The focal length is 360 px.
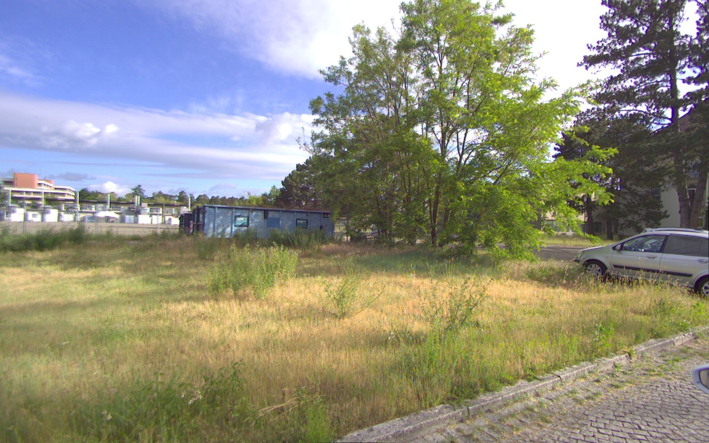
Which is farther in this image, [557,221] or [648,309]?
[557,221]

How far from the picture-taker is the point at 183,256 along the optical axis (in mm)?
11809

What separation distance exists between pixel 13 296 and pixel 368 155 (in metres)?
9.43

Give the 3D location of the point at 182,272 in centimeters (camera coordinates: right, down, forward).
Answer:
(-430, 116, 897)

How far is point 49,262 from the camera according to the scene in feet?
33.3

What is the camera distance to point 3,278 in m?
8.09

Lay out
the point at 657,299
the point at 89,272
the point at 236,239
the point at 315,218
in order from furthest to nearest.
the point at 315,218, the point at 236,239, the point at 89,272, the point at 657,299

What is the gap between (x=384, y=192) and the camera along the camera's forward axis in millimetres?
17604

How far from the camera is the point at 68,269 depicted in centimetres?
930

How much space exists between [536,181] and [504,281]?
13.5ft

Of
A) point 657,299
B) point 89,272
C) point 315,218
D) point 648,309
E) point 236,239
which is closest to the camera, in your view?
point 648,309

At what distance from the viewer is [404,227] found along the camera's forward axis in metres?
14.4

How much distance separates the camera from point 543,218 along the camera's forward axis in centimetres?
1110

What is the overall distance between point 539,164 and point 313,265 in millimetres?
7371

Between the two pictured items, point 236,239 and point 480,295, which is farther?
point 236,239

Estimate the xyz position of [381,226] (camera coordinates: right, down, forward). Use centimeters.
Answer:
(97, 10, 1440)

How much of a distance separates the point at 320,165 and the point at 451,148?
215 inches

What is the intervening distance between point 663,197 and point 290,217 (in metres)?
53.8

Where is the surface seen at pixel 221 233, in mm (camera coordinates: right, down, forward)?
(-5467, 340, 14654)

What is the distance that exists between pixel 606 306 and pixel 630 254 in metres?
4.10

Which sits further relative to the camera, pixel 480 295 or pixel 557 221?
pixel 557 221

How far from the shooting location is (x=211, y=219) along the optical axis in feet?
52.1

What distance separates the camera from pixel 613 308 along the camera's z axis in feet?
20.5
